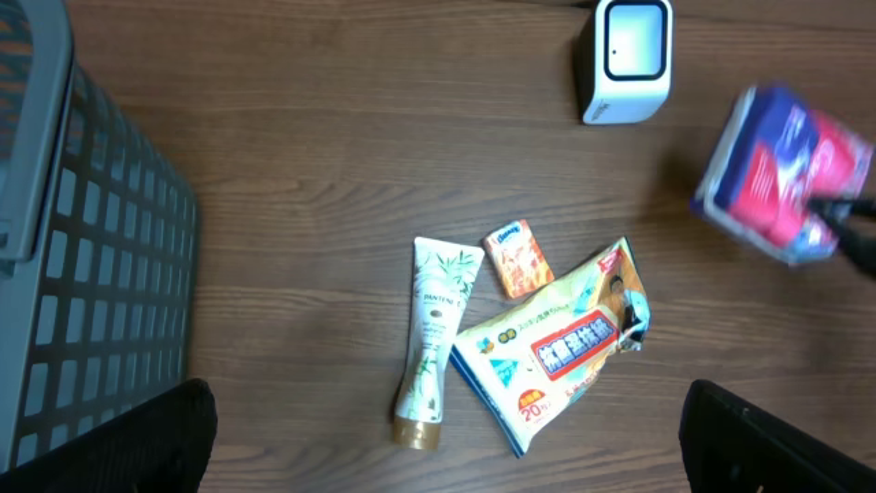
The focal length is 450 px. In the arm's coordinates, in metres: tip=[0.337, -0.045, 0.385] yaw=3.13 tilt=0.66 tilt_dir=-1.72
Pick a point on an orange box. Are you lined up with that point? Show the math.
Orange box: at (512, 247)
Where the gripper would land if lowered vertically: (398, 349)
Error right in the picture ≈ 0.120 m
Error up in the picture ≈ 0.110 m
Picture right, in the arm's axes = (cos(yaw), sin(yaw)) = (cos(3.13), sin(3.13)) = (-1.000, 0.012)
Picture up, in the arm's axes = (-sin(yaw), cos(yaw)) = (-0.012, -1.000)
Move = error right × picture right + error up × picture up = 0.120 × (-1.000, 0.012) + 0.110 × (-0.012, -1.000) = (-0.121, -0.109) m
New position = tip + move = (0.337, -0.045) + (-0.121, -0.109) = (0.216, -0.154) m
Distance to move = √((-0.121)² + (-0.109)²) = 0.163 m
Lined up (within 0.02 m)? 0.163 ≥ 0.02, so no
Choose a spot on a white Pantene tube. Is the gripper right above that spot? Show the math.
White Pantene tube: at (445, 260)
Where the gripper would land if lowered vertically: (398, 349)
Error right in the picture ≈ 0.047 m
Error up in the picture ≈ 0.095 m
Picture right, in the arm's axes = (cos(yaw), sin(yaw)) = (cos(3.13), sin(3.13)) = (-1.000, 0.012)
Picture up, in the arm's axes = (-sin(yaw), cos(yaw)) = (-0.012, -1.000)
Move = error right × picture right + error up × picture up = 0.047 × (-1.000, 0.012) + 0.095 × (-0.012, -1.000) = (-0.048, -0.094) m
New position = tip + move = (0.337, -0.045) + (-0.048, -0.094) = (0.289, -0.139) m
Distance to move = √((-0.048)² + (-0.094)²) = 0.106 m
Lined up (within 0.02 m)? 0.106 ≥ 0.02, so no
